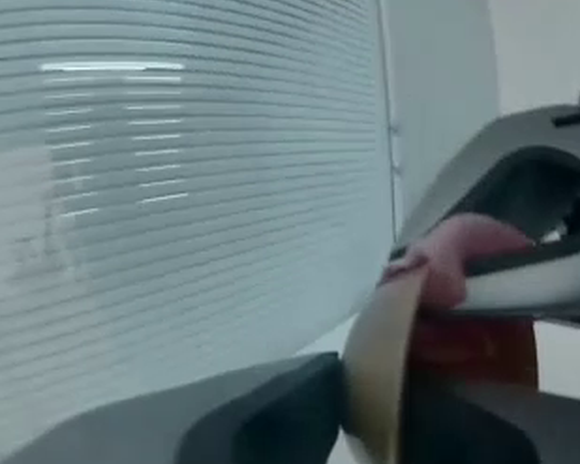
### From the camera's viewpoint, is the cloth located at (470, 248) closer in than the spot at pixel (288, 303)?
yes

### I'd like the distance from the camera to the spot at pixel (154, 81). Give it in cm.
approximately 35.5 cm

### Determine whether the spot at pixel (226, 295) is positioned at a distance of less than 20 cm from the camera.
no

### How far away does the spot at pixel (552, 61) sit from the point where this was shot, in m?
approximately 0.808 m

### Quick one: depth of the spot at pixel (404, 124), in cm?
approximately 64.1 cm

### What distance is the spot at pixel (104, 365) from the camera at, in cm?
approximately 37.3 cm

